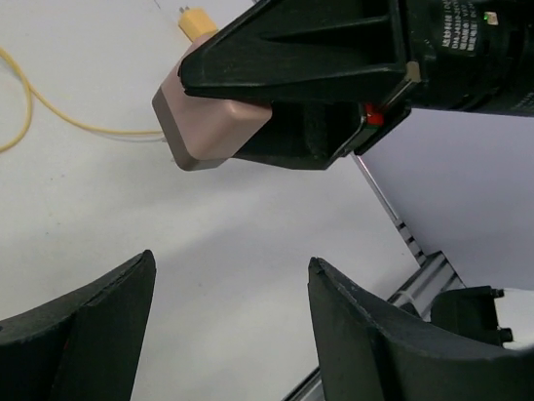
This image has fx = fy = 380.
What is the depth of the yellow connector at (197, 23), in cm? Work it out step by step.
Physical size ≈ 4.1 cm
Edges: (186, 33), (207, 15)
Size in the image = √((207 − 186)² + (33 − 15)²) = 28 px
Distance from the camera = focal length × physical size ÷ size in the image = 380 × 4.1 ÷ 28 = 55.6 cm
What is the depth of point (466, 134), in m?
0.614
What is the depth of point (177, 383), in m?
0.324
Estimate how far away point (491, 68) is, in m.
0.178
